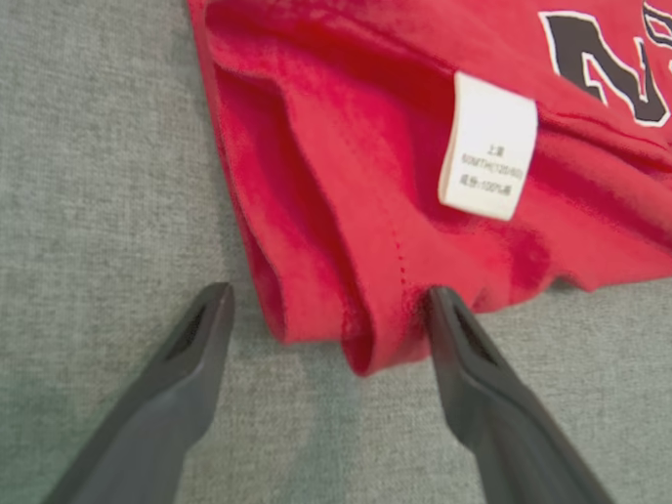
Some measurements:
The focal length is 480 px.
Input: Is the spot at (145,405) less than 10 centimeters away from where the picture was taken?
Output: Yes
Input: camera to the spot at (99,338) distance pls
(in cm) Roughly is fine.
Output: 9 centimeters from the camera.
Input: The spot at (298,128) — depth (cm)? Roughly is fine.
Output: That's 11 centimeters.
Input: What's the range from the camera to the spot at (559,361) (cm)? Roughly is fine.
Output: Roughly 16 centimeters.
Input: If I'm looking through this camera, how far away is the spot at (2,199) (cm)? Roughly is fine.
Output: That's 9 centimeters.
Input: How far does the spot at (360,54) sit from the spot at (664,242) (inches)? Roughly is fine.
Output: Approximately 6 inches.
